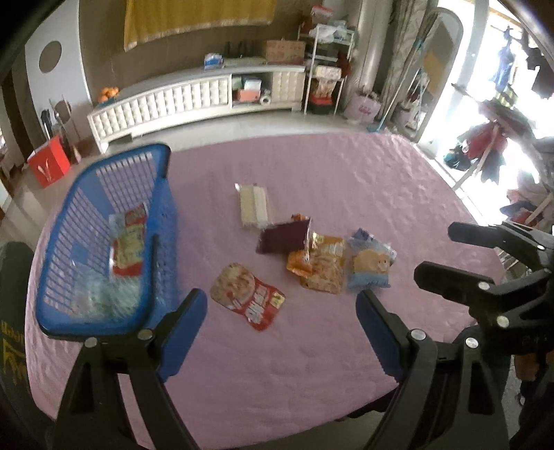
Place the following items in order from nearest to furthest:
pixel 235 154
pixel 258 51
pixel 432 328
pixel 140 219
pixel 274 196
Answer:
pixel 432 328, pixel 140 219, pixel 274 196, pixel 235 154, pixel 258 51

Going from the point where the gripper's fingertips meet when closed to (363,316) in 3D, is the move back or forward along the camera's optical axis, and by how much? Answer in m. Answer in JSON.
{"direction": "back", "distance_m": 0.036}

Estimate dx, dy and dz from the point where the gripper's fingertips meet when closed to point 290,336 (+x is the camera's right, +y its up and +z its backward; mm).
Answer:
(14, -96, -113)

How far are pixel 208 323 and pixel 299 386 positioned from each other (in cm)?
13.9

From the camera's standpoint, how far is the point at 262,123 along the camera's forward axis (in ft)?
4.742

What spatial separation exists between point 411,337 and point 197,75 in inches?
65.21

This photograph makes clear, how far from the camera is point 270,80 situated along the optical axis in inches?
52.35

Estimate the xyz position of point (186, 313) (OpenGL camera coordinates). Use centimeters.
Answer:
(-4.2, -3.7, -8.3)

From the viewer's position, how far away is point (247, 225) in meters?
0.335

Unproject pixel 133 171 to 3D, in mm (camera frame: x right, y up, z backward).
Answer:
(-233, 96, -269)

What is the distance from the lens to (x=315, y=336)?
0.805ft

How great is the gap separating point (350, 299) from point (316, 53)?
1698 mm

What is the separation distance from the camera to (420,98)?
171.0 centimetres

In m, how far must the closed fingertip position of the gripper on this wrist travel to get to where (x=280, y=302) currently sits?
0.152

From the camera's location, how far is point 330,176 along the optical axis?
1.420ft

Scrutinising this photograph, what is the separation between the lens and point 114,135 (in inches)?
44.91

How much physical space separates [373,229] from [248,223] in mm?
220

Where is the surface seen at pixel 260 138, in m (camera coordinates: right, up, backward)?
(-0.050, 0.235, -0.499)

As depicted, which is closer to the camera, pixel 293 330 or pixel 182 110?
pixel 293 330

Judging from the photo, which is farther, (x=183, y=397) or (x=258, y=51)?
(x=258, y=51)

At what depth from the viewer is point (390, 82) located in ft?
4.499

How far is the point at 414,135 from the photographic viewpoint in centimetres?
153.5

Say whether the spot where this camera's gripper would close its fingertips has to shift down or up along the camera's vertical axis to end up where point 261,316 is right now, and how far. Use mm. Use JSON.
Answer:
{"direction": "down", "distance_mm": 74}

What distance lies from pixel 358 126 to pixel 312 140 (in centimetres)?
138.1

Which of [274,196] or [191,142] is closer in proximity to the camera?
[274,196]

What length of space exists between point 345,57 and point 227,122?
1097 mm

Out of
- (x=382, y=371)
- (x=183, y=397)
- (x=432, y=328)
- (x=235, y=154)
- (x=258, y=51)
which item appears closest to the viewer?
(x=183, y=397)
